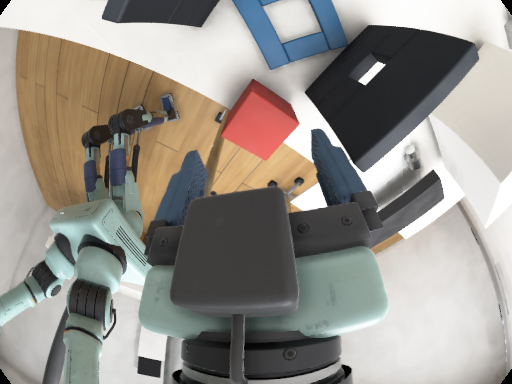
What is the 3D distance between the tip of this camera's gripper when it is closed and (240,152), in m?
0.972

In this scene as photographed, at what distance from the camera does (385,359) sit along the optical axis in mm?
1296

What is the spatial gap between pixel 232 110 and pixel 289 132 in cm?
7.3

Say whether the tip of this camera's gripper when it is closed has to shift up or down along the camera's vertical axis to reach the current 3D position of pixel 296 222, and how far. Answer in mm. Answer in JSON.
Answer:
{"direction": "down", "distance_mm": 45}

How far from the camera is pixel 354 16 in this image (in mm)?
126

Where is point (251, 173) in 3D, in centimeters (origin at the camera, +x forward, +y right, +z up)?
(122.0, -2.9, 12.1)

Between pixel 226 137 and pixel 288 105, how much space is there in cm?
8.3

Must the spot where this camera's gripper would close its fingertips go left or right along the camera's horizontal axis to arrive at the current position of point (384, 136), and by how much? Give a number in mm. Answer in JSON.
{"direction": "right", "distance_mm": 74}

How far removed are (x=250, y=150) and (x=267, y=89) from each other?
7.6 centimetres

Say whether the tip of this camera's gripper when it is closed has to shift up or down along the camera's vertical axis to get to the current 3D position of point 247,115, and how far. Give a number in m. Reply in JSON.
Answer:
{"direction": "up", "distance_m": 0.041}

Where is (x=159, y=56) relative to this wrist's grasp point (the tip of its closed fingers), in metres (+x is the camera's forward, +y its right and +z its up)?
(0.010, -0.117, 0.132)

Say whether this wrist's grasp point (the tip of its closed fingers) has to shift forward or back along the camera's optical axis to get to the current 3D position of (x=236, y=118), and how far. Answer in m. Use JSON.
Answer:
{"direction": "forward", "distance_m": 0.020}

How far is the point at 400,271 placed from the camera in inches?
72.21

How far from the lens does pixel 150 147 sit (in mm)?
1052

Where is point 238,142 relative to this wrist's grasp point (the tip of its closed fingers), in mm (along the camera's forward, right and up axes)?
(40, -18, 19)

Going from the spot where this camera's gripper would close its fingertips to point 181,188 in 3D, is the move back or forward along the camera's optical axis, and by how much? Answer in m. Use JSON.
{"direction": "back", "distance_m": 0.037}

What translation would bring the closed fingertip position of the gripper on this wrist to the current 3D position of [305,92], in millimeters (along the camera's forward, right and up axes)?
(46, 61, 87)

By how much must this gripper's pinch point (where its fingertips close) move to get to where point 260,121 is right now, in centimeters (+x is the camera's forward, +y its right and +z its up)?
(2.2, 0.5, 3.6)

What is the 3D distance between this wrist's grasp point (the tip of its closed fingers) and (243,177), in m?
1.096

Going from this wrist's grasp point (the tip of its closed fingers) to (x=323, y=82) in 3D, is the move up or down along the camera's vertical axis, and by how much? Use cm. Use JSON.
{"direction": "up", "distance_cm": 8.6}
